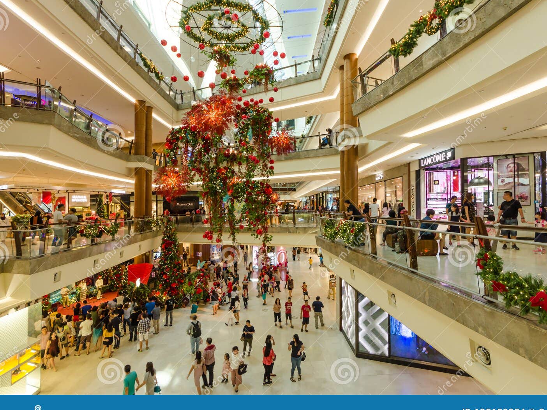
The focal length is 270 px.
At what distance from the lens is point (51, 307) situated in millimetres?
11585

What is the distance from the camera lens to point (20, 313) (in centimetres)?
683

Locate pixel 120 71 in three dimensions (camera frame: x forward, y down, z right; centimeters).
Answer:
(1100, -525, -599)

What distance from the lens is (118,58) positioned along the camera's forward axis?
1071 centimetres

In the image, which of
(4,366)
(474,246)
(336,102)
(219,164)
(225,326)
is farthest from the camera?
(336,102)

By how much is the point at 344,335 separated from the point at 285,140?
8.62m

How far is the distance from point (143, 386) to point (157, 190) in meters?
5.33

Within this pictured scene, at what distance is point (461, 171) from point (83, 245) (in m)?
13.1

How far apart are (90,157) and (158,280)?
564 centimetres

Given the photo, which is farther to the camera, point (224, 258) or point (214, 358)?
point (224, 258)

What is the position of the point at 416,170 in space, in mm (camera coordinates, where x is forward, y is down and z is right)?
(11403, -1478, 6181)

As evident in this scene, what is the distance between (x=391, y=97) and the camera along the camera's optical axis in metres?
6.07

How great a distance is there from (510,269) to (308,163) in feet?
37.1

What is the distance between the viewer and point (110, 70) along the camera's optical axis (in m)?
10.6

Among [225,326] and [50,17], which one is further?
[225,326]

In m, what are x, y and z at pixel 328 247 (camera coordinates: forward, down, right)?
(8.72, 1.39, 1.81)

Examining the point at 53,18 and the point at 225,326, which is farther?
the point at 225,326

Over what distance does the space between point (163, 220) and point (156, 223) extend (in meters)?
0.50

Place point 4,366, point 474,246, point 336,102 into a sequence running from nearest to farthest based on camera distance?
point 474,246
point 4,366
point 336,102

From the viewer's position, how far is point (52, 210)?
18265mm

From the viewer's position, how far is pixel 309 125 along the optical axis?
84.7ft

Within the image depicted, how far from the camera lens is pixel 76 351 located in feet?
30.0

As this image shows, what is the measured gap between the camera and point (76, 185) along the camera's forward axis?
17.1 meters
